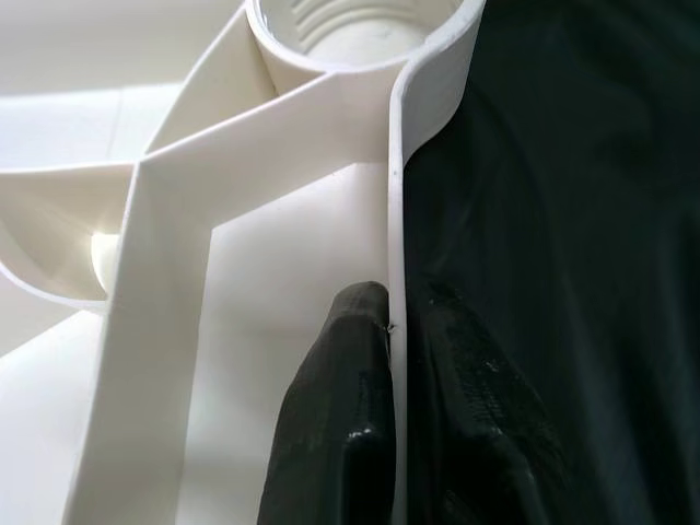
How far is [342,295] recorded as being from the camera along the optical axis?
0.286ft

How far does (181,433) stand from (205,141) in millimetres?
84

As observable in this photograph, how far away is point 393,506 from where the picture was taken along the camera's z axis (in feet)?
0.220

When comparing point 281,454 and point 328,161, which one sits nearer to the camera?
point 281,454

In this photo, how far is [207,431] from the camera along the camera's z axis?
130 mm

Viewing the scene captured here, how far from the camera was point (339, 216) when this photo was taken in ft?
0.481

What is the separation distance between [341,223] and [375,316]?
7.4 centimetres

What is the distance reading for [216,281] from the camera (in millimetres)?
147

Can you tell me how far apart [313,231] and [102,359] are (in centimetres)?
7.2

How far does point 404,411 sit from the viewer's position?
6.2 centimetres

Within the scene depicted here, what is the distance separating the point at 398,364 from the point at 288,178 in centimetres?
9.3

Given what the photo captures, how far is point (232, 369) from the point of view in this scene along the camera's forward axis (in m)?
0.135

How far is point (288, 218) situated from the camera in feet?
0.495

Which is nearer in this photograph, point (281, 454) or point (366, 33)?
point (281, 454)

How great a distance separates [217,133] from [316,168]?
0.112 feet

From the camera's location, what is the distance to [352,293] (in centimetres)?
8.5

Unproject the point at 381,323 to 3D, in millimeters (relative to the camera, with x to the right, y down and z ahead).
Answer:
(4, 10, 75)

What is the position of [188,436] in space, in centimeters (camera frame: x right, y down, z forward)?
(-4.9, 5.2, 13.0)

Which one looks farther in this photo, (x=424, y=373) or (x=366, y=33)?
(x=366, y=33)

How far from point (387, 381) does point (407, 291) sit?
0.016 meters

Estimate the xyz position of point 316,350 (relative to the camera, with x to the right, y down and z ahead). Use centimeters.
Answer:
(-0.6, 1.4, 7.2)
